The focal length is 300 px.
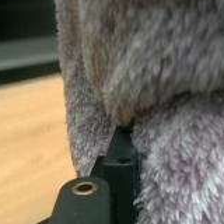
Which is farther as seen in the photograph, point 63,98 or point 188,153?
point 63,98

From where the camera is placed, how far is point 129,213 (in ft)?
0.246

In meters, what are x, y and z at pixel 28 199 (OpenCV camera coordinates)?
(-0.077, 0.083, 0.299)

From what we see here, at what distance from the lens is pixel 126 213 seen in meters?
0.075

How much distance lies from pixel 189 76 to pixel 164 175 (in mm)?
26

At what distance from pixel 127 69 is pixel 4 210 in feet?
0.821

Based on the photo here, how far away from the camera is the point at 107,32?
8.3cm

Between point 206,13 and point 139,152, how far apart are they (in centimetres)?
3.9

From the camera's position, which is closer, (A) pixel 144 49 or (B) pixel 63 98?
(A) pixel 144 49

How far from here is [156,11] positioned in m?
0.074

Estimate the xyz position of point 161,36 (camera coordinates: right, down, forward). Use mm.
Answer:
(12, -18, 75)

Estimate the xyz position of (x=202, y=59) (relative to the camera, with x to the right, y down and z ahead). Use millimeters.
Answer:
(22, -13, 72)

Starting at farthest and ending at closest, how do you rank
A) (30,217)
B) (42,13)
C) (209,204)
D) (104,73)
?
1. (42,13)
2. (30,217)
3. (104,73)
4. (209,204)

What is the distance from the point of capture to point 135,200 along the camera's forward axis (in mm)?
76

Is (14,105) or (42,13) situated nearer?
(14,105)

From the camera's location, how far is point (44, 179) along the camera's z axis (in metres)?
0.324

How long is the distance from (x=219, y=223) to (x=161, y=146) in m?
0.023

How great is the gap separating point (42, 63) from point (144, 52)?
6.870 feet

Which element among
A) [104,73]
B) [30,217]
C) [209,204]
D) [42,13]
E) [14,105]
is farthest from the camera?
[42,13]

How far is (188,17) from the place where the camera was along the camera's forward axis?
0.233 ft

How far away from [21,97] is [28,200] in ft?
0.818

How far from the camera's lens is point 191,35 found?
2.83 inches

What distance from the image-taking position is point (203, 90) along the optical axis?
0.248 feet
